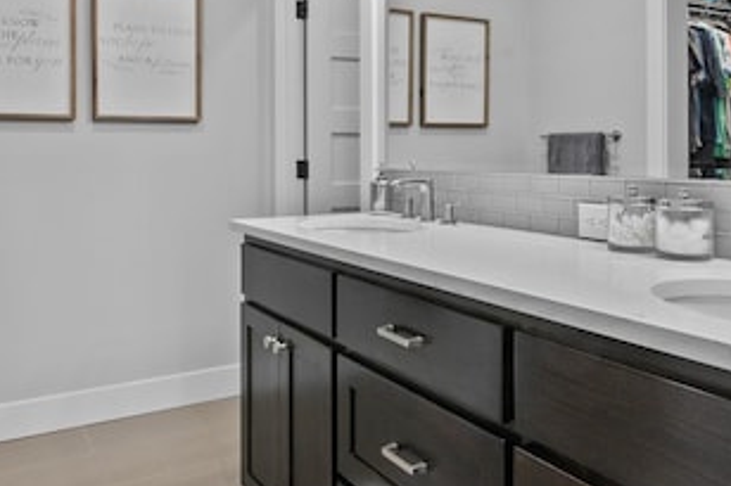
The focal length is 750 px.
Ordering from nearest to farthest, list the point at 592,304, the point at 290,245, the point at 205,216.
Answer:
the point at 592,304 < the point at 290,245 < the point at 205,216

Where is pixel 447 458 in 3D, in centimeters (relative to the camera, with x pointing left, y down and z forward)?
(-14, 35, 131)

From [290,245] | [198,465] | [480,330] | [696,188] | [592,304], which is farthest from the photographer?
[198,465]

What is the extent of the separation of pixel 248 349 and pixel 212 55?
4.85 feet

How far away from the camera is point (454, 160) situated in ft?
7.63

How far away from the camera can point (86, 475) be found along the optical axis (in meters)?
2.58

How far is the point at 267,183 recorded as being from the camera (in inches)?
129

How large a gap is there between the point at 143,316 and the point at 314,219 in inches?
42.7

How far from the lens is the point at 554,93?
1880 mm

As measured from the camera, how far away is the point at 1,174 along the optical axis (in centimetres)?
275

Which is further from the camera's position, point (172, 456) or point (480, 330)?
point (172, 456)

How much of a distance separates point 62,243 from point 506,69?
1.84m

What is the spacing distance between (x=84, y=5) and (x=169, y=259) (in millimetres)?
1068

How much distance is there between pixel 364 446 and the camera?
5.16ft

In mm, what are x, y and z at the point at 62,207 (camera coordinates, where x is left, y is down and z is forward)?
(1164, -145, 2888)

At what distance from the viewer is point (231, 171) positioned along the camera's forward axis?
3.23m

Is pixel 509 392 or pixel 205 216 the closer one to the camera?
pixel 509 392

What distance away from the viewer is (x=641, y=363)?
958mm

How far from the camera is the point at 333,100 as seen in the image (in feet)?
9.79

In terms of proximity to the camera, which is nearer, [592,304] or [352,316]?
[592,304]

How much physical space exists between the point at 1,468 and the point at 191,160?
1.30 metres

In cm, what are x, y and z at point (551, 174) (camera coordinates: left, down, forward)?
(-48, -18, 195)

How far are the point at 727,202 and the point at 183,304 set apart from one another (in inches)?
89.9
